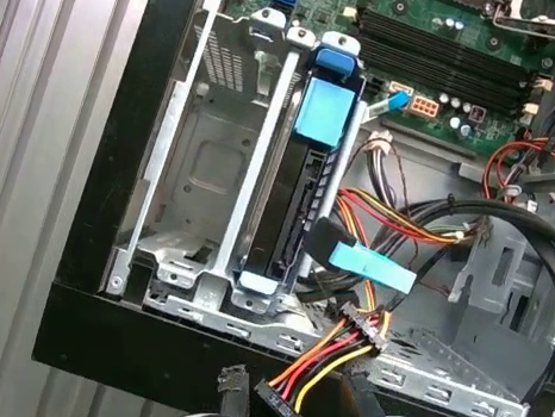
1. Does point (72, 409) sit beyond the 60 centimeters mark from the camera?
No
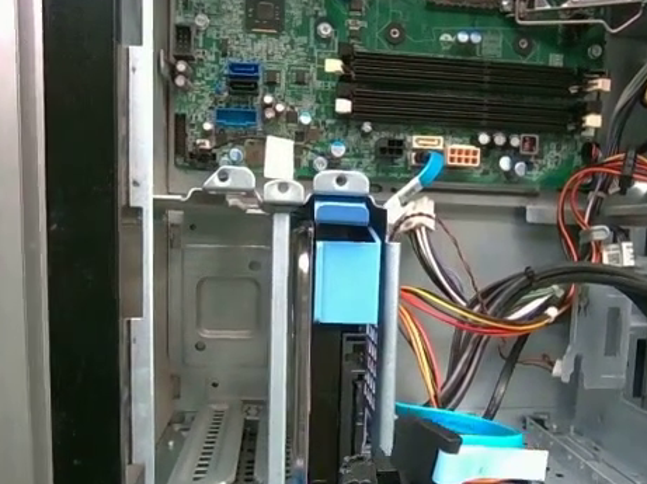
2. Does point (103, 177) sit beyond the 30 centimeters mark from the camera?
No
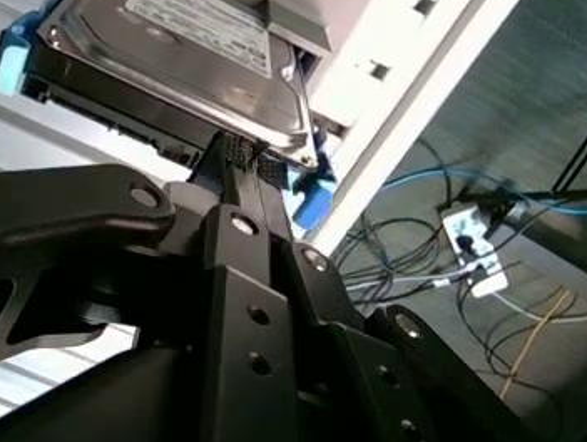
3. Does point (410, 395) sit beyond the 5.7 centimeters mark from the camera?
Yes
